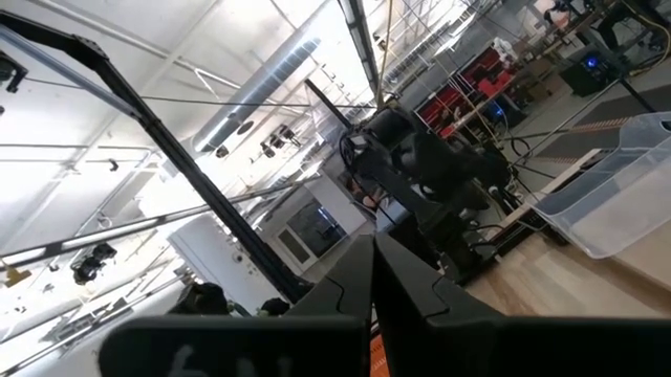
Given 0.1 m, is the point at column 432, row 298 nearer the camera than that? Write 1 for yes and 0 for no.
1

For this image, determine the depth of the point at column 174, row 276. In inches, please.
180.4 in

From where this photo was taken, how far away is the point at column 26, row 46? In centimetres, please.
63.1 cm

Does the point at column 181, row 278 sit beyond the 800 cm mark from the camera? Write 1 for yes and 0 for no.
0

